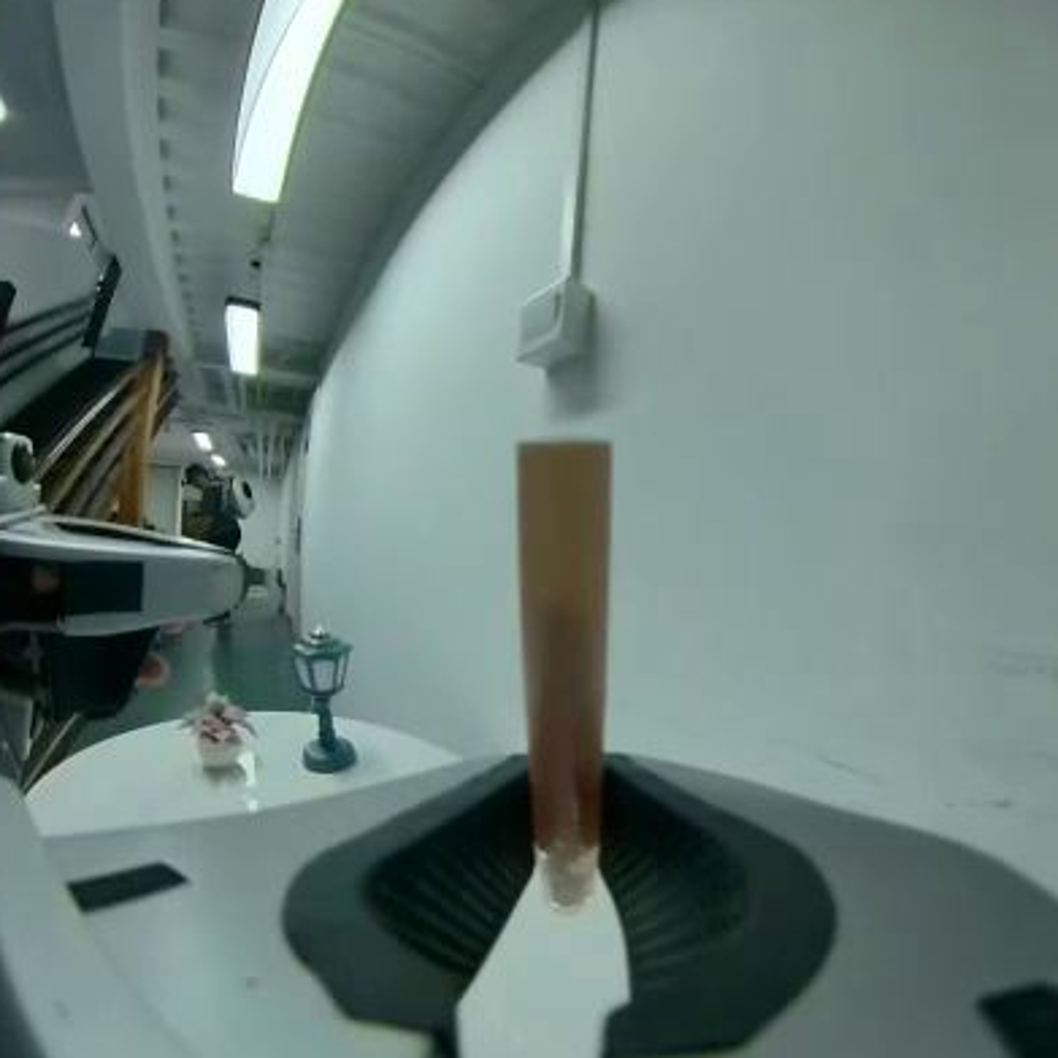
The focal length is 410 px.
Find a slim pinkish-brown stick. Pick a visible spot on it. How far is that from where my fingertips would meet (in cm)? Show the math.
Where the fingertips would meet: at (546, 743), depth: about 10.7 cm
Slim pinkish-brown stick: at (566, 667), depth: about 7.7 cm
Forward = object depth - fingertip depth = 7.7 - 10.7 = -3.0 cm
Right of the fingertips: about 0.6 cm
Down from the fingertips: about -3.1 cm
Total distance = sqrt(forward^2 + right^2 + down^2) = sqrt((-3.0)^2 + 0.6^2 + (-3.1)^2) = 4.4 cm
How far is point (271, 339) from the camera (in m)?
2.647
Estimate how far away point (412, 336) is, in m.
0.989
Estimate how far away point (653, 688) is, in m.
0.369
